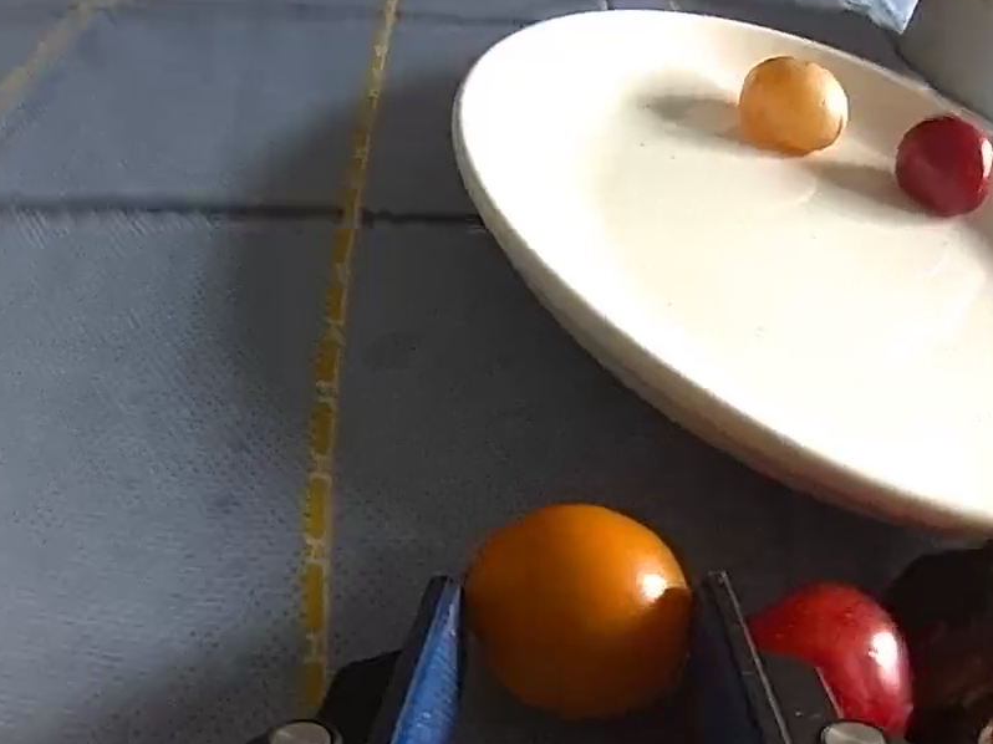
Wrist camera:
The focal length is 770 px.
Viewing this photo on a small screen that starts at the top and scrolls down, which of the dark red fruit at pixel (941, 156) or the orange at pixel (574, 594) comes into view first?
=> the dark red fruit
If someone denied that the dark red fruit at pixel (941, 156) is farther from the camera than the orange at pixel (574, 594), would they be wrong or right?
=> wrong
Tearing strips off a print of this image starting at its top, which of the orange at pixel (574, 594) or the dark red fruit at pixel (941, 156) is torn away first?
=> the dark red fruit
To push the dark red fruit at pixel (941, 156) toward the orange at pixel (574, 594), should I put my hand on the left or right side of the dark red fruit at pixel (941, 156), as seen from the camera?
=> right
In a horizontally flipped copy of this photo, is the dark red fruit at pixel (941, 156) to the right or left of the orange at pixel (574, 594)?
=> left
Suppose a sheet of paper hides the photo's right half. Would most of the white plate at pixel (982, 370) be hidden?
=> yes
